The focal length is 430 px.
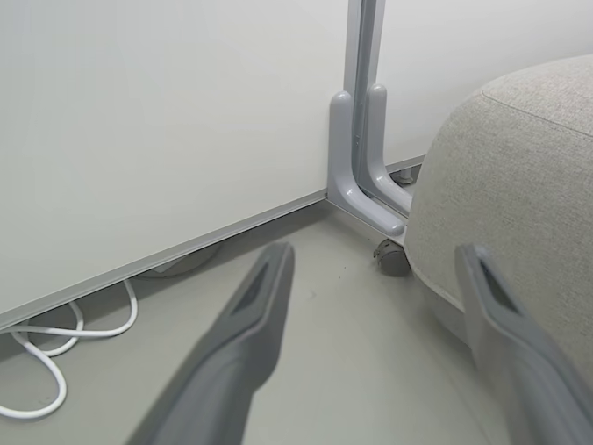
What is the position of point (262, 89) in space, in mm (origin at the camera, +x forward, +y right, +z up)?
(565, -40, 168)

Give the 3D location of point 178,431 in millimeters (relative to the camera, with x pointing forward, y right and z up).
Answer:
(65, -16, -30)

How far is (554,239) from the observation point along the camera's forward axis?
319mm

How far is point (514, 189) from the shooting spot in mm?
342

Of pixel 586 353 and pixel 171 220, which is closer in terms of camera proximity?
pixel 586 353

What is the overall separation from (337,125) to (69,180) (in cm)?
35.4

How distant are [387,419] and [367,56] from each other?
1.642ft

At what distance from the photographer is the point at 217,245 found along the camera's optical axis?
0.731 m

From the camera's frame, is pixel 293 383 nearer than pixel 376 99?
Yes

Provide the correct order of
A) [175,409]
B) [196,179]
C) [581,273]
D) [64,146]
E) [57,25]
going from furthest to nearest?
[196,179], [64,146], [57,25], [581,273], [175,409]

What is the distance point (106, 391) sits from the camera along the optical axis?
0.522 meters

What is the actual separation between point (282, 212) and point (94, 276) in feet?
0.860

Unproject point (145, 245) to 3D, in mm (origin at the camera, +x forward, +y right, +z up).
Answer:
(577, -181, -28)

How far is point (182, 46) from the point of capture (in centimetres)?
48.5

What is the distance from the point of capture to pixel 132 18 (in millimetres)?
446

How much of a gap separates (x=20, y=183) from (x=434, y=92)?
62.9cm

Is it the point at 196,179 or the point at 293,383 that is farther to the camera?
the point at 196,179

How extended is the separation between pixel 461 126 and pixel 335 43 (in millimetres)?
267

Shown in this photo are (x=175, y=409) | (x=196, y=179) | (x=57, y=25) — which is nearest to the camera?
(x=175, y=409)

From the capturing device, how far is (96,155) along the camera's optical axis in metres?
0.491

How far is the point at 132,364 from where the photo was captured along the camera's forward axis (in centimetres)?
55.1

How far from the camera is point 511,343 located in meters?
0.065

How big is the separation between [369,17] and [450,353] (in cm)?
48.2
